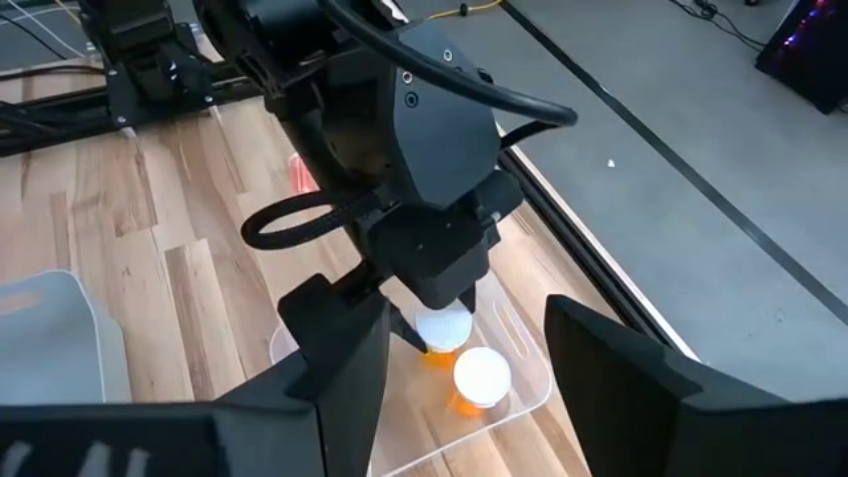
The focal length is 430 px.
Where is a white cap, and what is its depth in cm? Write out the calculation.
Location: (481, 370)
Edge pixels: (462, 355), (503, 396)
Size in pixels = √((503 − 462)² + (396 − 355)²) = 58 px
Physical size ≈ 4.4 cm
Depth = focal length × physical size / size in pixels = 430 × 4.4 / 58 = 32.6 cm
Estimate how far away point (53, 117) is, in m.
0.53
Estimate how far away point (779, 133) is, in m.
2.10
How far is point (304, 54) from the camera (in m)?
0.20
